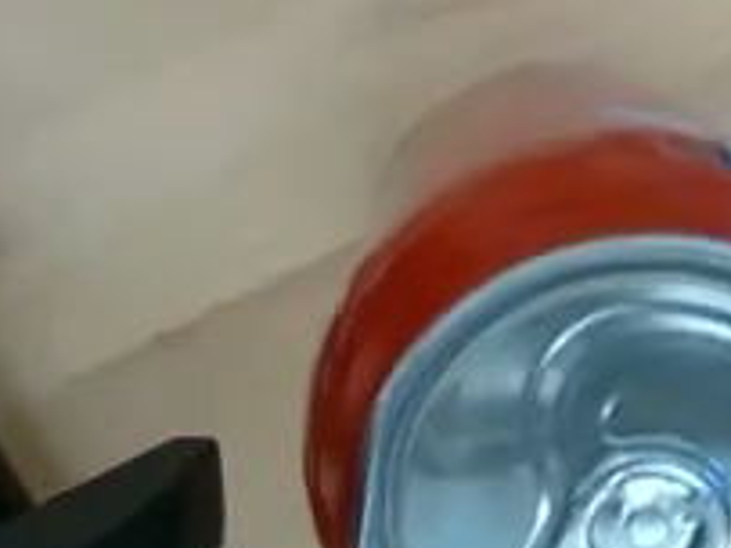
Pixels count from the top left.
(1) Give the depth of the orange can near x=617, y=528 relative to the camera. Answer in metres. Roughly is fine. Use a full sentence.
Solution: The estimated depth of the orange can near x=617, y=528 from the camera is 0.10 metres.
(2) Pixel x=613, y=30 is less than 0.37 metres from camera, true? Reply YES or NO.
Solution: YES
